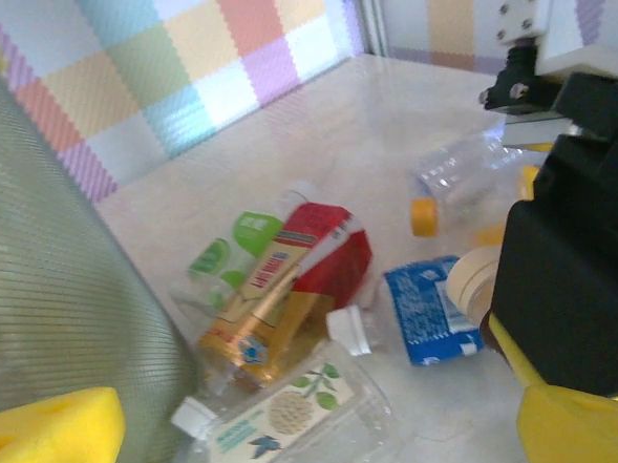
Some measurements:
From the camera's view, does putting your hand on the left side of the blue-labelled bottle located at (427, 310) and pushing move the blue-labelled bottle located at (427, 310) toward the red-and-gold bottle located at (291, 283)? No.
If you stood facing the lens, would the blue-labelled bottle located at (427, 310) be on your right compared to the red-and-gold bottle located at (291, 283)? No.
